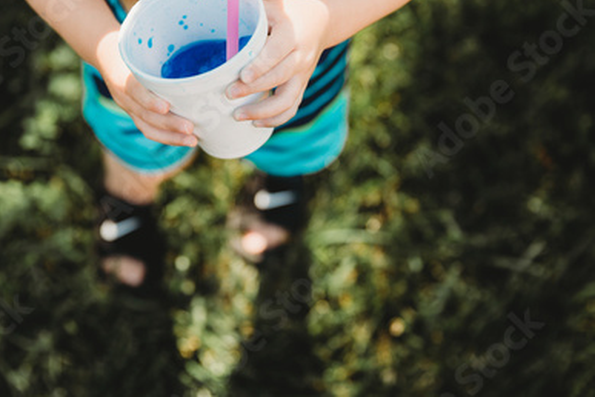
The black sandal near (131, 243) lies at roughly 1271 mm from the camera.
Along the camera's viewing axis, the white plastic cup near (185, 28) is 853 mm out.
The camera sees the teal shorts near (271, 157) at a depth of 1096 mm.
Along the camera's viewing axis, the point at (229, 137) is 874 mm out.
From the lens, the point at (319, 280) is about 1276 mm away.
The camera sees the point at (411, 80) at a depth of 1367 mm.
